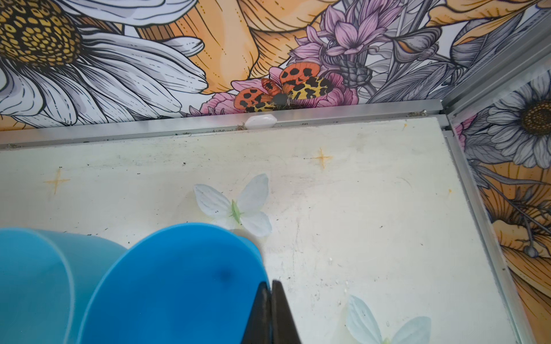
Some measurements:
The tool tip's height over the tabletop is 162 mm.
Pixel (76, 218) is 0 mm above the tabletop.
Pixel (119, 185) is 0 mm above the tabletop.
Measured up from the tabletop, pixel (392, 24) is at 112 mm.
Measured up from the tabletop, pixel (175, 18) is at 128 mm.
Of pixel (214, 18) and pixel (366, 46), pixel (366, 46) is lower.
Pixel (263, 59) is 79 mm above the tabletop.
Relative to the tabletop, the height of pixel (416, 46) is 85 mm.
